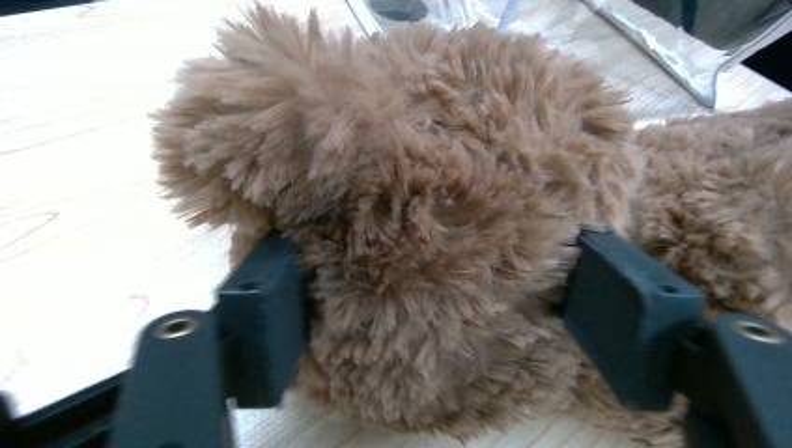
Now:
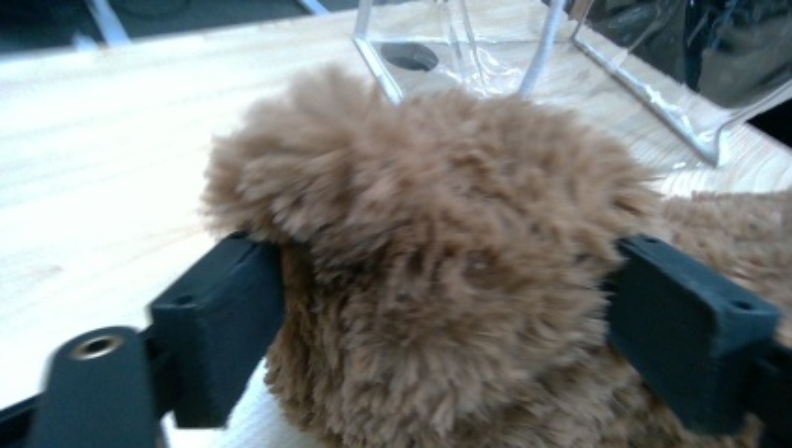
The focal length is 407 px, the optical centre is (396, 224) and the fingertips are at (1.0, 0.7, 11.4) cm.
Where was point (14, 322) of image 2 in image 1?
[20, 265]
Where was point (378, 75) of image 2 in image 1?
[366, 27]
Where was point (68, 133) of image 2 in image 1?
[57, 85]
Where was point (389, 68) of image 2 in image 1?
[378, 20]
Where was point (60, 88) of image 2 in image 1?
[46, 42]
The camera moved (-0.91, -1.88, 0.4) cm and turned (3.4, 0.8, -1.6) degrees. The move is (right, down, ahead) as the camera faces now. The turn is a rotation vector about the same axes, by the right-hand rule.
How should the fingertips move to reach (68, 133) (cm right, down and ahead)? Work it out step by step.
In image 1: (57, 85)
Lens distortion: small
Without the rotation = (57, 85) rotated by (-3.4, -0.8, 1.6) degrees = (58, 101)
Parallax in y = 101 − 133 = -32 px
Pixels from centre = 101 − 224 = -123 px
Depth = (focal length × move down − pixels from centre × move ahead) ÷ parallax = (407 × (-1.88) − (-123) × 0.4) ÷ (-32) = (-765.16 − (-49.2)) ÷ (-32) = -715.96 ÷ (-32) = 22.4 cm
Right of the camera ≈ -18.3 cm
Down from the camera ≈ -5.1 cm
Offset = (right, down, depth) − fingertips = (-18.3, -5.1, 22.4) − (1.0, 0.7, 11.4) = (-19.3, -5.8, 11.0) cm
Between the fingers? no
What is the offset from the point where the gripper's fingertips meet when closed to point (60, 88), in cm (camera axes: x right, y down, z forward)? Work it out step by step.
In image 1: (46, 42)
Lens distortion: small
Without the rotation = (46, 42) rotated by (-3.4, -0.8, 1.6) degrees = (50, 59)
Parallax in y = 59 − 88 = -29 px
Pixels from centre = 59 − 224 = -165 px
Depth = (focal length × move down − pixels from centre × move ahead) ÷ parallax = (407 × (-1.88) − (-165) × 0.4) ÷ (-29) = (-765.16 − (-66)) ÷ (-29) = -699.16 ÷ (-29) = 24.1 cm
Right of the camera ≈ -20.1 cm
Down from the camera ≈ -8.2 cm
Offset = (right, down, depth) − fingertips = (-20.1, -8.2, 24.1) − (1.0, 0.7, 11.4) = (-21.1, -8.9, 12.7) cm
Between the fingers? no
